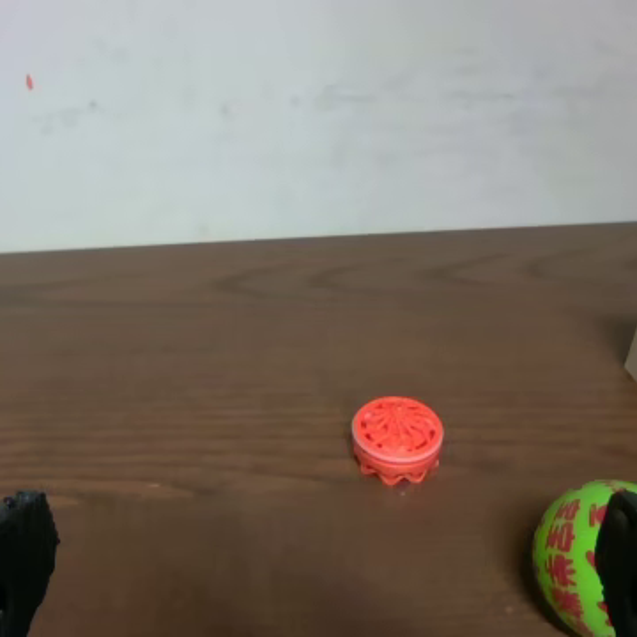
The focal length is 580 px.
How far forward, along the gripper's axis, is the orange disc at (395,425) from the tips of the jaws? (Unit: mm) The orange disc at (395,425) is 201 mm ahead.
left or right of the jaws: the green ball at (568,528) That's right.
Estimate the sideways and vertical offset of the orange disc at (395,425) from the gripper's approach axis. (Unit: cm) You'd move 4.5 cm right and 12.9 cm down.
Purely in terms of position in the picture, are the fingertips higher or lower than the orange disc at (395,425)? The fingertips are lower in the picture.
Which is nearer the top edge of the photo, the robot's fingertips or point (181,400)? Point (181,400) is closer to the top edge than the robot's fingertips.
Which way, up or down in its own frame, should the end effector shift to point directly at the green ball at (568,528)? Move the gripper down.
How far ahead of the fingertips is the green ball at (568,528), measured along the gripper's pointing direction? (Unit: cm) About 10.1 cm, forward only.
